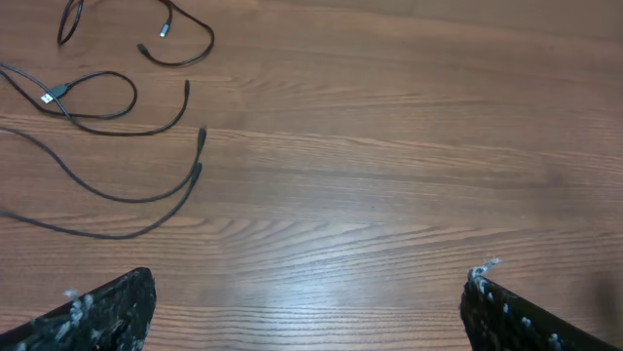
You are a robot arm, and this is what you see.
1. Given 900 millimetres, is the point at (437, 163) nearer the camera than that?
Yes.
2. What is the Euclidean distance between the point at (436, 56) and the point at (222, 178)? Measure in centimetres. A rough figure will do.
They're about 54 centimetres apart.
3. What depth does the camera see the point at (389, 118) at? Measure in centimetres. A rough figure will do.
60 centimetres from the camera.
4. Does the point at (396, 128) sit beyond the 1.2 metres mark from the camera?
No.
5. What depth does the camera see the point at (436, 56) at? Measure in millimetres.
It's about 707 millimetres away.
